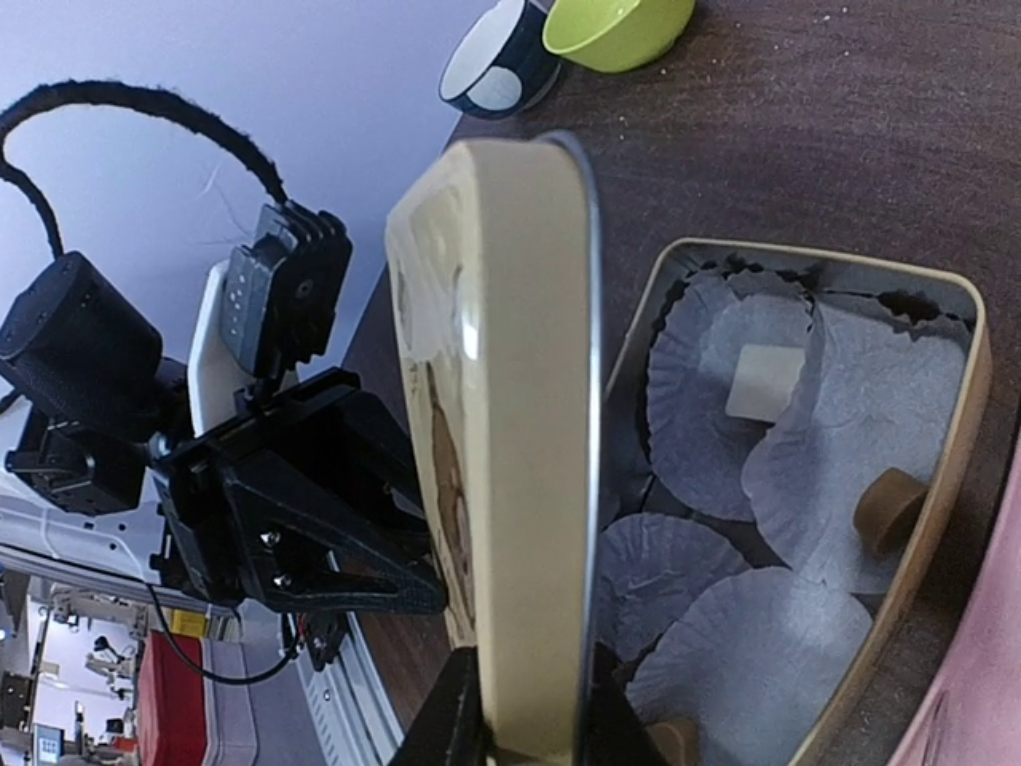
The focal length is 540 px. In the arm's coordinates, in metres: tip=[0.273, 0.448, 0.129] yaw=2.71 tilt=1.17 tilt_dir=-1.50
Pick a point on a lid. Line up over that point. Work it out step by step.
Lid: pixel (495, 235)
Where the gripper would land: (769, 646)
Offset right in the image ≈ 0.050 m (as if seen from straight overhead; perspective puts the point's pixel left of the landing spot)
Offset up in the image ≈ 0.039 m
Image right, in the arm's axes = (cos(yaw), sin(yaw)) = (cos(2.71), sin(2.71)) = (-0.908, 0.418)
Image up, in the arm's axes = (-sin(yaw), cos(yaw)) = (-0.418, -0.908)
Move = offset right · image right + offset up · image up = 0.050 · (-0.908, 0.418) + 0.039 · (-0.418, -0.908) = (-0.062, -0.015) m
New position = tip + move = (0.273, 0.448) + (-0.062, -0.015) = (0.211, 0.433) m
Distance to move = √((-0.062)² + (-0.015)²) = 0.064 m
Lined up before the move (within 0.02 m)? 0.064 ≥ 0.02, so no
